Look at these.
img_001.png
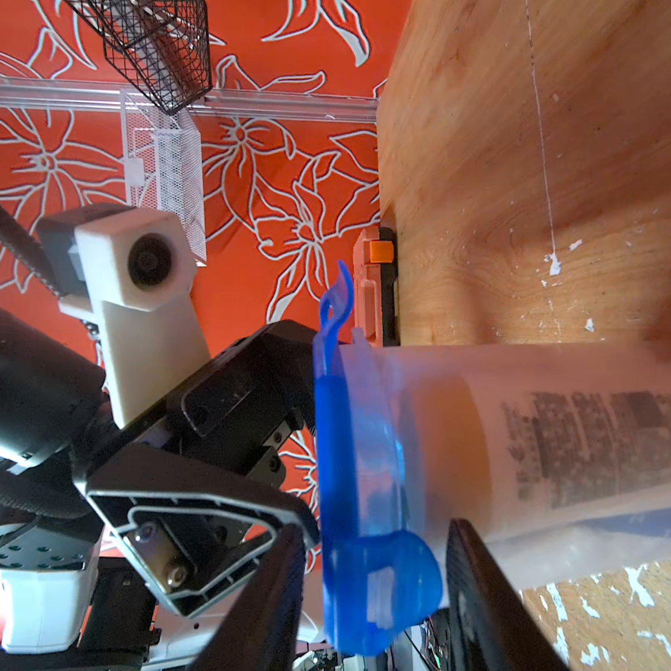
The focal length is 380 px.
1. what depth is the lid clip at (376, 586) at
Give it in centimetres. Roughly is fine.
9 centimetres
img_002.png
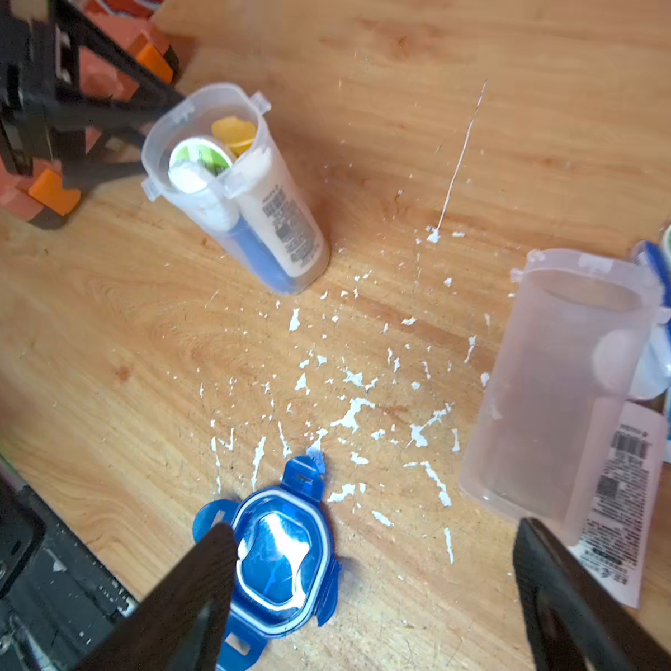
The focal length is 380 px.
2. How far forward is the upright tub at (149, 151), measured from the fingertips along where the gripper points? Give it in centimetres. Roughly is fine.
19 centimetres
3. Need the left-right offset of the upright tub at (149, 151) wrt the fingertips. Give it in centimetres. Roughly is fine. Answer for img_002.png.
14 centimetres to the left
